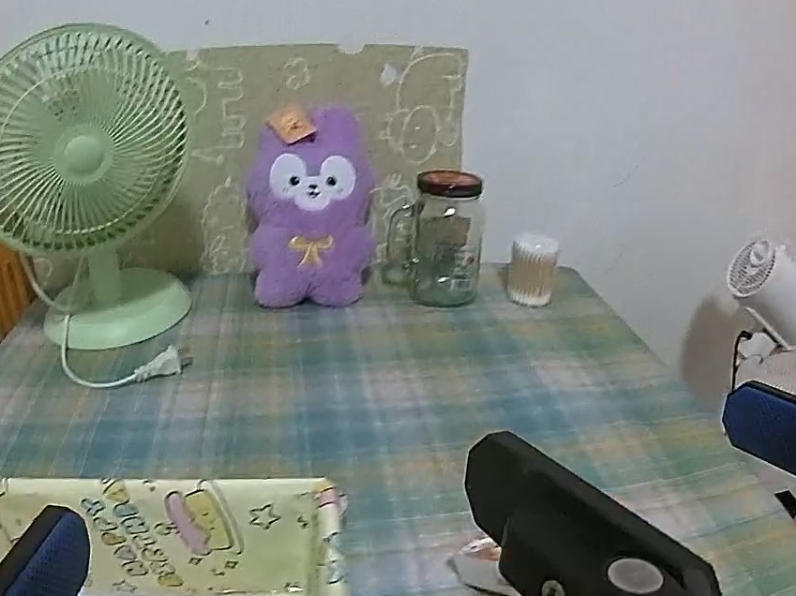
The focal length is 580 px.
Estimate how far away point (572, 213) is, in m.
0.718
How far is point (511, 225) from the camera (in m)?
0.723
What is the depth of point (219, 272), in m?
0.728
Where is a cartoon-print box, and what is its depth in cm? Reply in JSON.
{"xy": [169, 517], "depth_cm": 27.0}
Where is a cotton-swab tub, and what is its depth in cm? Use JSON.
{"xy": [534, 269], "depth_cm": 62.1}
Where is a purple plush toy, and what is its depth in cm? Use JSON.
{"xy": [309, 213], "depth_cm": 59.8}
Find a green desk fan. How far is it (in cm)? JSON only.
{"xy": [80, 161], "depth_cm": 43.5}
